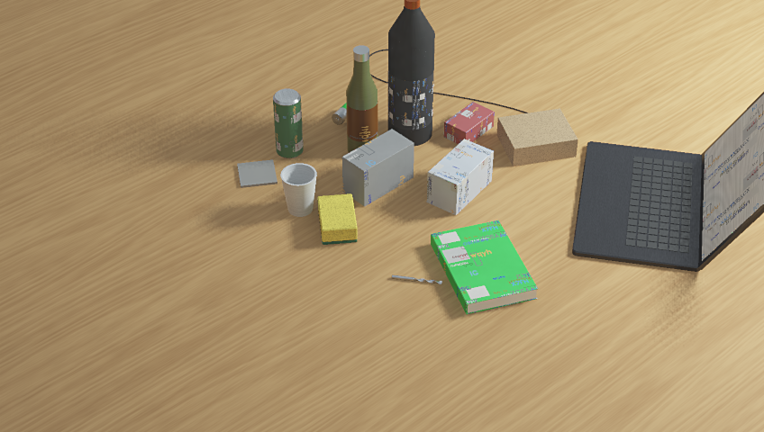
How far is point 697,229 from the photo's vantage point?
244.6cm

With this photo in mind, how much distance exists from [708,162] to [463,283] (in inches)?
22.91

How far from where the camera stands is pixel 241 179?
8.429 ft

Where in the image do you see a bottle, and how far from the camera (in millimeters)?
(411, 74), 2546 millimeters

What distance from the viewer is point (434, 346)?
224.1cm

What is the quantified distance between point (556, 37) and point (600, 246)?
2.304ft

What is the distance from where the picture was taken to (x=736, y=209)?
7.705ft

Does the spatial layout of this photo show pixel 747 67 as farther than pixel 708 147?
Yes

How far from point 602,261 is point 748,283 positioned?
254mm

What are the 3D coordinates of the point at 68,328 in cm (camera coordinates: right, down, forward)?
(-52.6, 19.0, 227.2)

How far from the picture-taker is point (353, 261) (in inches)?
94.49

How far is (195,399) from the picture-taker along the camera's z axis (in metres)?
2.152

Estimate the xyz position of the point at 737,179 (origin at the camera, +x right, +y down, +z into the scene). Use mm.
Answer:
(633, -65, 2408)

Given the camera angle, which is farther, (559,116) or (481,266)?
(559,116)

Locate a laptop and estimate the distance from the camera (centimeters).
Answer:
(672,198), 251.3 centimeters

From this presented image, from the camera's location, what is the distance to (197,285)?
2.352 metres

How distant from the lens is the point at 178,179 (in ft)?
8.457

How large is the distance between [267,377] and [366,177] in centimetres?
46.6

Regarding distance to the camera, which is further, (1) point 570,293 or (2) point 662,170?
(2) point 662,170
